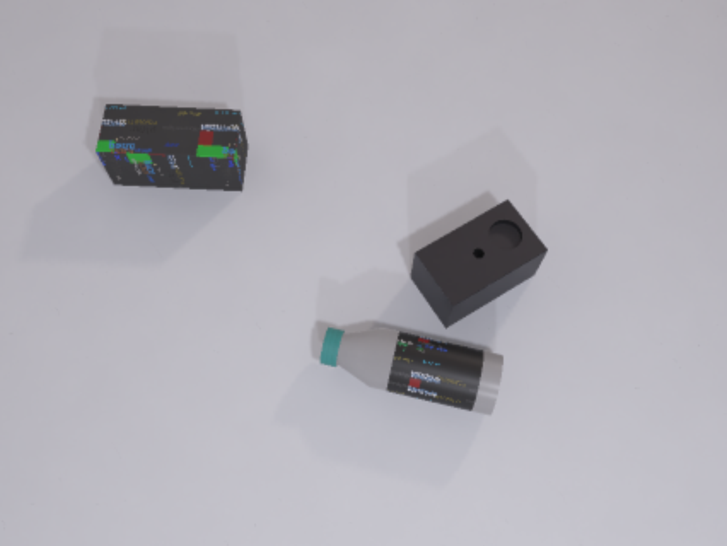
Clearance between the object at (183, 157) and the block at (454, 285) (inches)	7
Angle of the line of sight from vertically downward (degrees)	22
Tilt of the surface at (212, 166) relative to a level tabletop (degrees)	90
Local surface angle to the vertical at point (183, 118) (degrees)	90
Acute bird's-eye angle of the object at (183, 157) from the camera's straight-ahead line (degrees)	89
